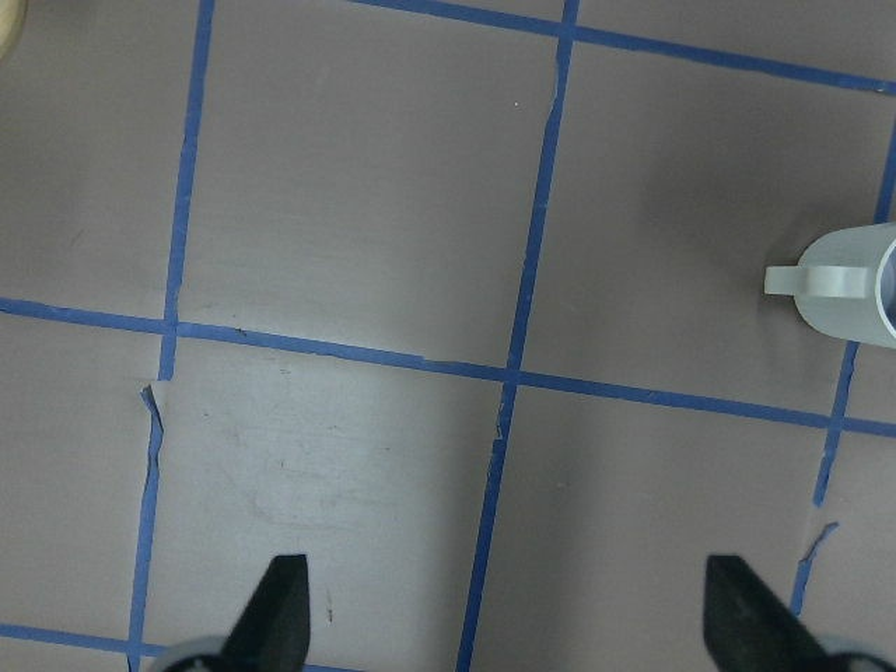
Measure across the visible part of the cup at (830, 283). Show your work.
True size ~ 6.8 cm
Endpoints: (830, 234), (830, 335)
Size in the image = 335 - 234 = 101 px
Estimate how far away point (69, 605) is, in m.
0.467
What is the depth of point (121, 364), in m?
0.452
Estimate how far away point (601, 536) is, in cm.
47.5
